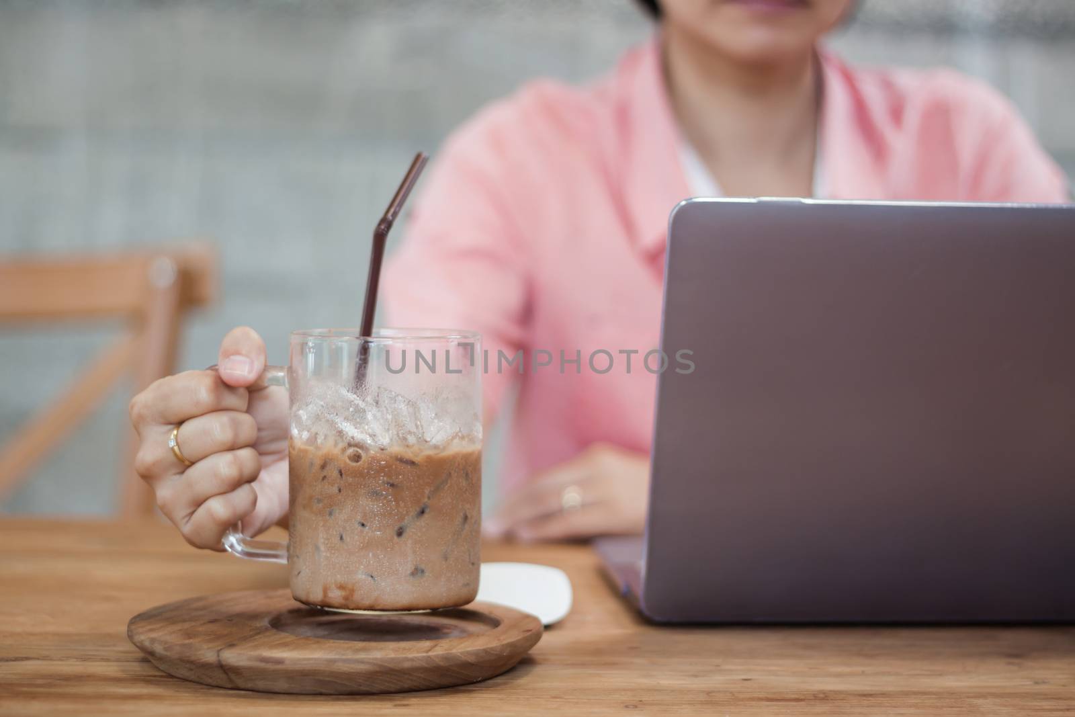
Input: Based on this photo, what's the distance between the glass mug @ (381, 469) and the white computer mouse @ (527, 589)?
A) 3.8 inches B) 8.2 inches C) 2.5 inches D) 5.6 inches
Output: D)
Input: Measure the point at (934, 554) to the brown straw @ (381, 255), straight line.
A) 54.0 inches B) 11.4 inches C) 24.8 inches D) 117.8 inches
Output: B)
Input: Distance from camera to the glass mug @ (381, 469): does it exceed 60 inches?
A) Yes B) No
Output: B)
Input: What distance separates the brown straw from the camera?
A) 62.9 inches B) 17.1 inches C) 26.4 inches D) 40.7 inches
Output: C)
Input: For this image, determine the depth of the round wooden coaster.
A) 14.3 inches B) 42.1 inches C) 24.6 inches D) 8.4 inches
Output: C)
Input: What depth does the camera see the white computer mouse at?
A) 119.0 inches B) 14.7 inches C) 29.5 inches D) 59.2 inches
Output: C)
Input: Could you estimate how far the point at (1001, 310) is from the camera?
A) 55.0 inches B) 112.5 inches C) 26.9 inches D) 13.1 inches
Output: C)
